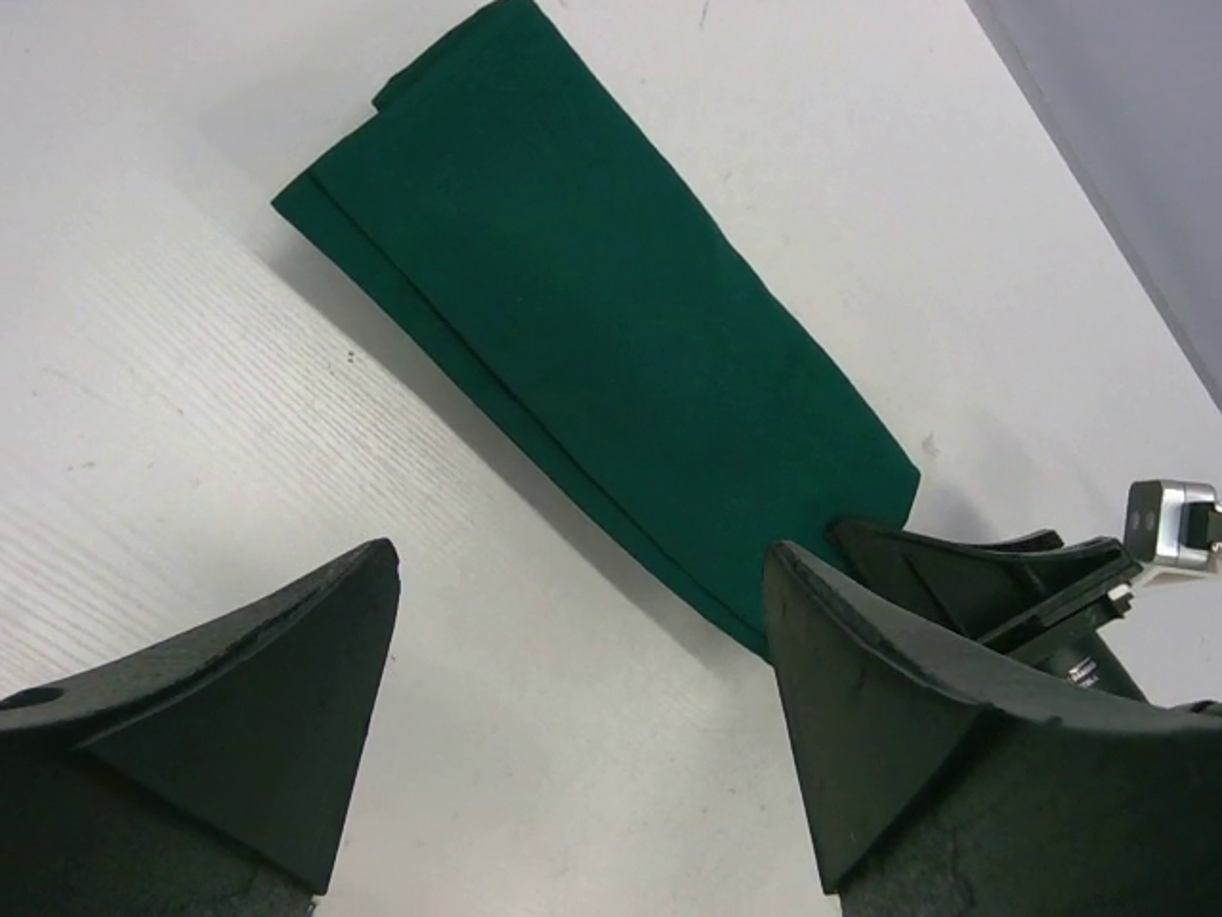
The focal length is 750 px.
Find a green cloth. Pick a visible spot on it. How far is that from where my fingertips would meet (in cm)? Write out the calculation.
Where the fingertips would meet: pixel (581, 554), depth: about 14.9 cm
Green cloth: pixel (506, 214), depth: about 32.6 cm
Ahead = object depth - fingertip depth = 32.6 - 14.9 = 17.7 cm
Right of the fingertips: about -3.8 cm
Down from the fingertips: about -12.7 cm
Total distance = sqrt(ahead^2 + right^2 + down^2) = sqrt(17.7^2 + (-3.8)^2 + (-12.7)^2) = 22.1 cm
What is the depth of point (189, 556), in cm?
30.3
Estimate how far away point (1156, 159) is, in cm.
55.3
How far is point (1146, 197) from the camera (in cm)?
57.4
